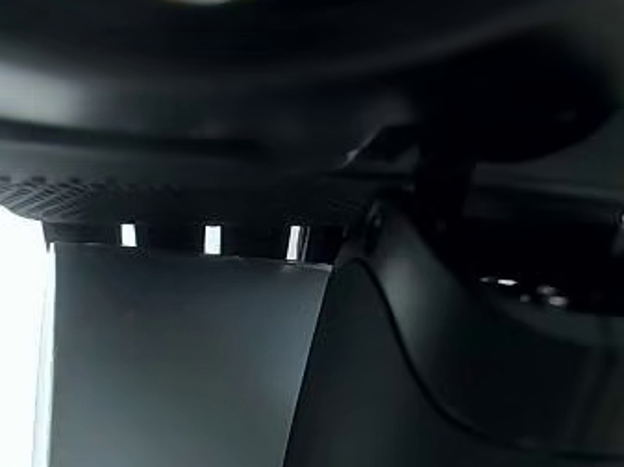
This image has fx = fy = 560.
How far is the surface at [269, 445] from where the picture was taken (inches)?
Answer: That's 3.4 inches.
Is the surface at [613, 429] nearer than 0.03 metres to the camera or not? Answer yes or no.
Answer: No.
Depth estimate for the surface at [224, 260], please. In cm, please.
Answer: Its depth is about 9.1 centimetres.
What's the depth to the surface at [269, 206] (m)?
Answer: The depth is 0.074 metres.
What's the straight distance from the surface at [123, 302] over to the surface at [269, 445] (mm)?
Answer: roughly 33 millimetres
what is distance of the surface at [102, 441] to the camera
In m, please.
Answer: Close to 0.084 metres.
